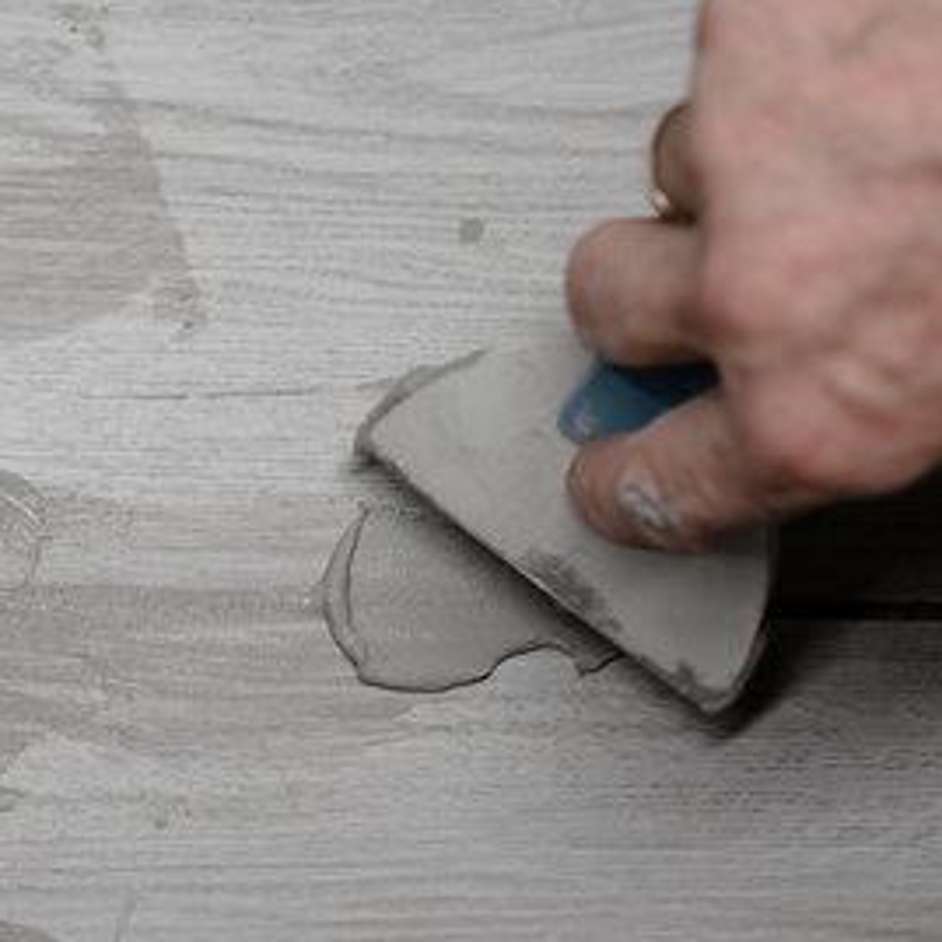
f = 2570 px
Report the point-to-point distance between the spot at pixel (803, 803) and the blue trowel handle at (628, 397). Reply in plain English. About 8.0 cm.
What is the direct line distance between the spot at pixel (523, 761) and the spot at pixel (215, 607)? Reply in plain English. Around 6.1 cm.
camera to the blue trowel handle distance pls
Reply in plain English. The depth is 43.6 cm.
From this vantage point, how far off is the spot at pixel (523, 761)? Reply in plain English. It's roughly 45.2 cm from the lens.
What's the depth to the spot at pixel (803, 803)? Reply in plain English. Depth: 45.4 cm.
Does the spot at pixel (369, 446) sit beyond the 20 cm mark from the camera? Yes or no? Yes.
